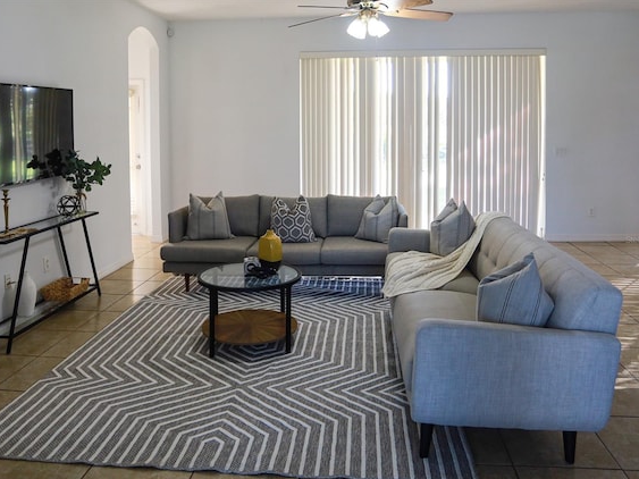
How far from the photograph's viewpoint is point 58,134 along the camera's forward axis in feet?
18.1

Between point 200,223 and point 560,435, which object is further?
point 200,223

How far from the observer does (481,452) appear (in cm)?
312

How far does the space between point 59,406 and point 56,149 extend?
2577 millimetres

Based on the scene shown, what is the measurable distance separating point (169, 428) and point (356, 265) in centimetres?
280

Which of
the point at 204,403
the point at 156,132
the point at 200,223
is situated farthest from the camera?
the point at 156,132

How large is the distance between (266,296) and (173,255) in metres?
0.87

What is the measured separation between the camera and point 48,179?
5.53 metres

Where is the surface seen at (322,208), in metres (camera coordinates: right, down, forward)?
(0.03, -0.29, 6.47)

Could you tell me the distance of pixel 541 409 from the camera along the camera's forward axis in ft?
9.52

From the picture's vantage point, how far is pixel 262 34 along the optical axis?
849 centimetres

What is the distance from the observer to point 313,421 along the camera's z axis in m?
3.42

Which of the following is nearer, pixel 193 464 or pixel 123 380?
pixel 193 464

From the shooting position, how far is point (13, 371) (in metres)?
4.06

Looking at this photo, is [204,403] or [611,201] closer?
[204,403]

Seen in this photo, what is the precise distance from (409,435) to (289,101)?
19.6ft

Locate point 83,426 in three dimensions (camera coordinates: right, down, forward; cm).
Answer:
(-113, 89, 334)

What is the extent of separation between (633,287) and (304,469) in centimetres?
432

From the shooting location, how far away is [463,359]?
114 inches

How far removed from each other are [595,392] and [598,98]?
6456 mm

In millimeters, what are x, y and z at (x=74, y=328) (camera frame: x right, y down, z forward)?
(-1734, 630, 4937)

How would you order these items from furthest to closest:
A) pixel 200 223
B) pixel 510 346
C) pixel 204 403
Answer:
pixel 200 223
pixel 204 403
pixel 510 346

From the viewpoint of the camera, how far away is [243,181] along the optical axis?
346 inches
